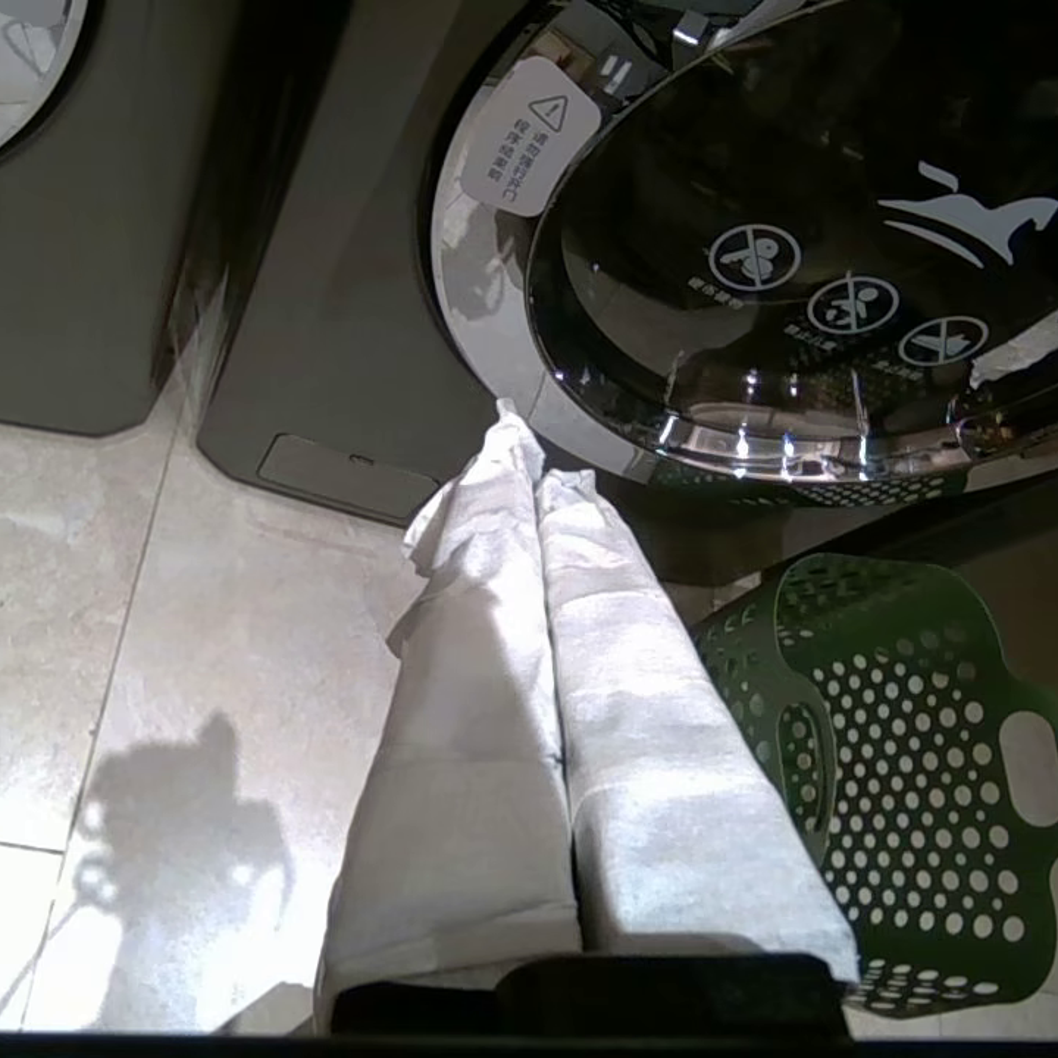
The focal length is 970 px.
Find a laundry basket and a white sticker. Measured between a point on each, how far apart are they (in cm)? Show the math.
Laundry basket: at (872, 688), depth ≈ 104.2 cm
White sticker: at (538, 119), depth ≈ 51.3 cm
Difference in the image plane ≈ 56.9 cm
Depth difference = 104.2 - 51.3 = 52.9 cm
Total distance = √(difference in the image plane² + depth difference²) = √(56.9² + 52.9²) = 77.7 cm
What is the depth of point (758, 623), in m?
0.849
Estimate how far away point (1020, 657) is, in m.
1.178
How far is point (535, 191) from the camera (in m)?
0.557
